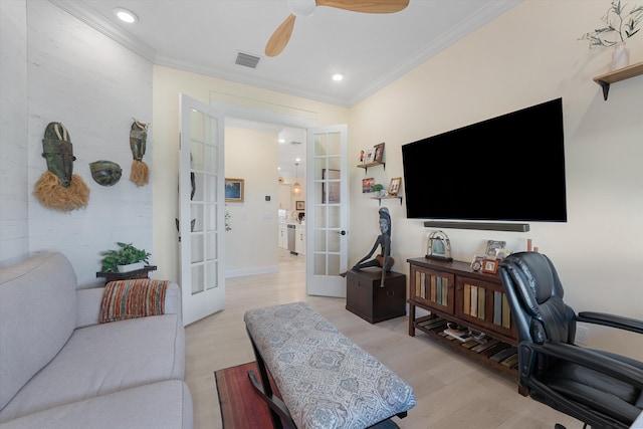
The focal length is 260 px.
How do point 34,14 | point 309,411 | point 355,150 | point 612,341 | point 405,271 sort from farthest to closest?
point 355,150
point 405,271
point 34,14
point 612,341
point 309,411

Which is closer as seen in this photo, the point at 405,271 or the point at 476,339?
the point at 476,339

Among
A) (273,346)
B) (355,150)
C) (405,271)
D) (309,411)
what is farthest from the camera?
(355,150)

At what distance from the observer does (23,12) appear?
1863 millimetres

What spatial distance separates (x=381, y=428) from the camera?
3.88 ft

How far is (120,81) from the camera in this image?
2.53 metres

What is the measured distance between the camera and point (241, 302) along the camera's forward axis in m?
3.43

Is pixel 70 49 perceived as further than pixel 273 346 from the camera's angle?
Yes

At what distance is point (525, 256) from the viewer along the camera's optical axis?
1.38 metres

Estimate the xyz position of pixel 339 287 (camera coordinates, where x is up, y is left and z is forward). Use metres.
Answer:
(-1.04, -0.25, 3.68)

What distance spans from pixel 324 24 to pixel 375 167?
1.74 m

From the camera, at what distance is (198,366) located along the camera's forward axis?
2016 mm

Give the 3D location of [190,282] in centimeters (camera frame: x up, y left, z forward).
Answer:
(-74, 141, 281)

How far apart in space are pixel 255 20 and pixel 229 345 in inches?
115

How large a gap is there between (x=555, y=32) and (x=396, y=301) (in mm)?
2641

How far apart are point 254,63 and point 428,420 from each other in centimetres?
357

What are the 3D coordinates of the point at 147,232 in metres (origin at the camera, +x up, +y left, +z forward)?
(-0.19, 1.83, 2.74)

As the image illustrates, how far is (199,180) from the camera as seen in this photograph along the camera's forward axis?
9.75ft

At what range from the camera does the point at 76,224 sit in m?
2.20

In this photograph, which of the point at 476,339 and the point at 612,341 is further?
the point at 476,339

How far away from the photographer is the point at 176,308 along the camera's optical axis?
190cm

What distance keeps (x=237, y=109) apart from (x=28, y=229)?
2280mm

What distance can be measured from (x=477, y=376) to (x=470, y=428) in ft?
1.82
